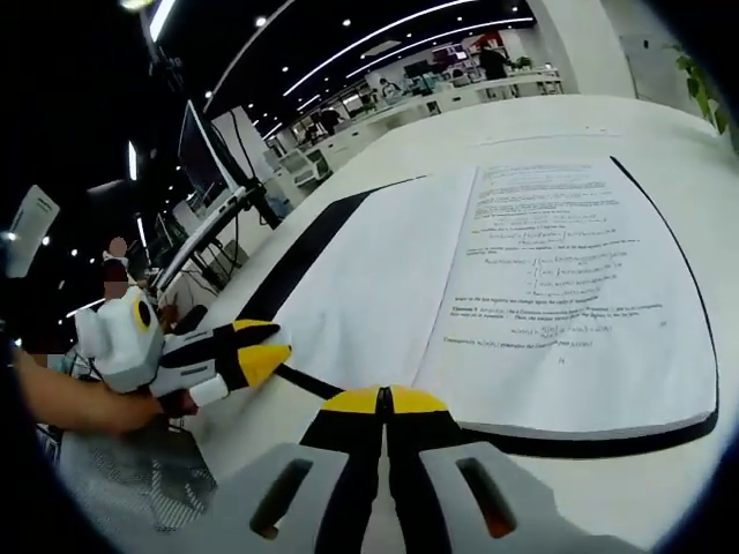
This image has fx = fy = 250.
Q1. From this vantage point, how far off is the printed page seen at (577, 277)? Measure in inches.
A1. Depth: 4.2 in.

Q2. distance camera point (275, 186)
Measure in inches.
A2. Approximately 142.4 in.

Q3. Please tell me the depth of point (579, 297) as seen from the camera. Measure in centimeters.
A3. Maybe 9.9 cm.

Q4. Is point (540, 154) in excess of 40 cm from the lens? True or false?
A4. False

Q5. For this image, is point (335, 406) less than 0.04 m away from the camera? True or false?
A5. False

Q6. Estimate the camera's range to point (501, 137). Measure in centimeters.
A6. Roughly 33.8 cm from the viewpoint.

